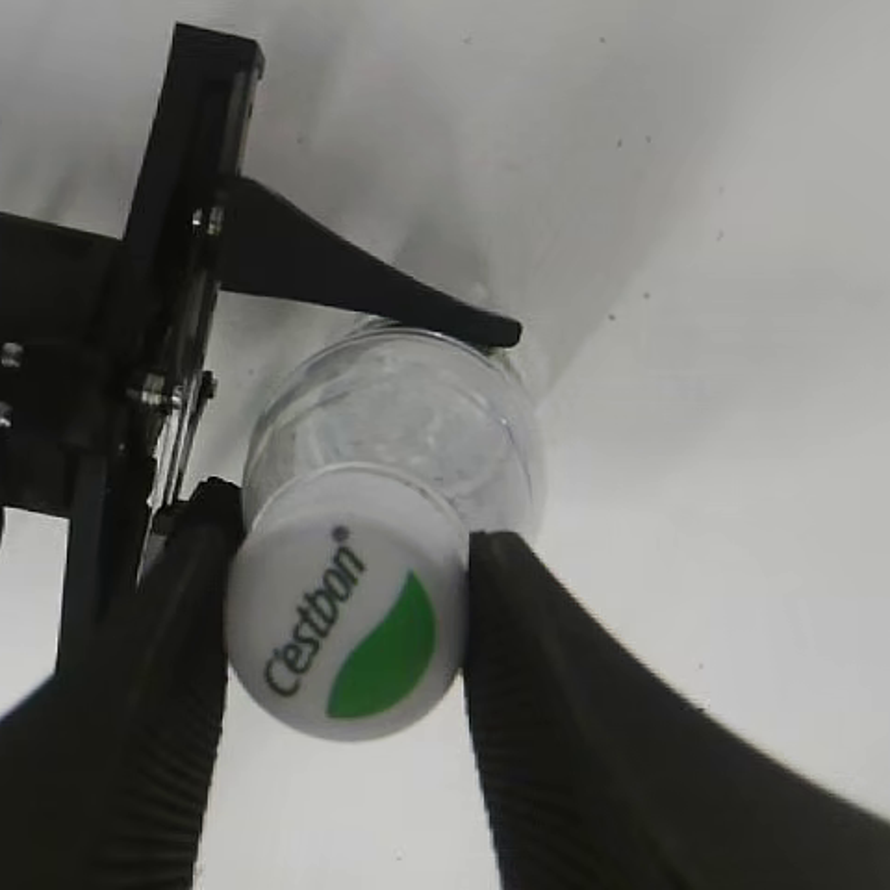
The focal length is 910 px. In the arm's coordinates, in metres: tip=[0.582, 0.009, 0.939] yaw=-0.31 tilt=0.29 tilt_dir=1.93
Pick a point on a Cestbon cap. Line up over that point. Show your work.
Cestbon cap: pixel (343, 625)
Spot straight below the gripper: (349, 601)
Offset right in the image ≈ 0.002 m
Offset up in the image ≈ 0.002 m
Image right, in the arm's axes = (cos(yaw), sin(yaw)) = (cos(-0.31), sin(-0.31)) = (0.952, -0.305)
Image up, in the arm's axes = (-sin(yaw), cos(yaw)) = (0.305, 0.952)
Move = offset right · image right + offset up · image up = 0.002 · (0.952, -0.305) + 0.002 · (0.305, 0.952) = (0.003, 0.001) m
Target = tip + move = (0.582, 0.009) + (0.003, 0.001) = (0.585, 0.010) m
Distance to move = √(0.003² + 0.001²) = 0.003 m
Lined up before the move (within 0.02 m)? 0.003 < 0.02, so yes
